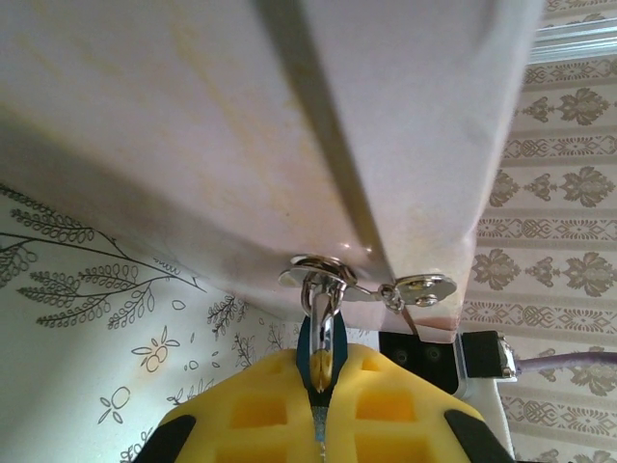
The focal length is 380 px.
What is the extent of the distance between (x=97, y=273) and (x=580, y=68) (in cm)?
80.9

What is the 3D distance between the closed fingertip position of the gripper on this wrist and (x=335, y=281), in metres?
0.024

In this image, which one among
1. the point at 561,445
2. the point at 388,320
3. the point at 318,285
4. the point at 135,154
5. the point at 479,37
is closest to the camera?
the point at 479,37

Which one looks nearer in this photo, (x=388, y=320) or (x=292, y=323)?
(x=388, y=320)

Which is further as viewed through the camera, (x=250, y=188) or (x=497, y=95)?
(x=250, y=188)

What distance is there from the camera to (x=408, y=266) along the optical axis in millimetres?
90

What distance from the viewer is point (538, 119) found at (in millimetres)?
646

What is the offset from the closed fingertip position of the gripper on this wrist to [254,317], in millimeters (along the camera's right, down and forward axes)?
(-27, 4, 76)

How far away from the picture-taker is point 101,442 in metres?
0.094

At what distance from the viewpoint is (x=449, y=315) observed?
0.133m

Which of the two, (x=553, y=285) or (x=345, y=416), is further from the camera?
(x=553, y=285)

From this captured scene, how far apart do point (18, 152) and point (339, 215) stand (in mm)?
57

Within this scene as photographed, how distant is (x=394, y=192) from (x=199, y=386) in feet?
0.351

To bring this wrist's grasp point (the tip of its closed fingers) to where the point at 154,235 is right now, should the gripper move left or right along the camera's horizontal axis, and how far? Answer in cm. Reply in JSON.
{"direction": "left", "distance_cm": 4.1}

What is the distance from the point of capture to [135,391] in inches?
4.11

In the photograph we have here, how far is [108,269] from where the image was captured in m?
0.095

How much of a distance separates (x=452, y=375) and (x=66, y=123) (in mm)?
189

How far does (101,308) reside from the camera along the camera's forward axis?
0.307 feet

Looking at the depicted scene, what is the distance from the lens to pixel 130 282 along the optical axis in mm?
102

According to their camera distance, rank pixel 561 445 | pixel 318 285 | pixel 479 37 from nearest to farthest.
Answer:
1. pixel 479 37
2. pixel 318 285
3. pixel 561 445

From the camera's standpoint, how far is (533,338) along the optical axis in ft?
1.890

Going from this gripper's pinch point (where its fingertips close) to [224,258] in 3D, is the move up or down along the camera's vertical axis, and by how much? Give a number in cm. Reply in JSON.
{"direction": "up", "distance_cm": 2.7}

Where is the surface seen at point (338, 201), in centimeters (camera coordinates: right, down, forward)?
(0.5, -0.5, 6.6)

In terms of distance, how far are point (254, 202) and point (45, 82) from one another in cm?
3.5

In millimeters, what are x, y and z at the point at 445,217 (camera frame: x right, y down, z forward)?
(24, -3, 68)

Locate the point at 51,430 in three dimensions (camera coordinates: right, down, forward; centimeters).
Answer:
(-5.8, 4.4, 8.2)
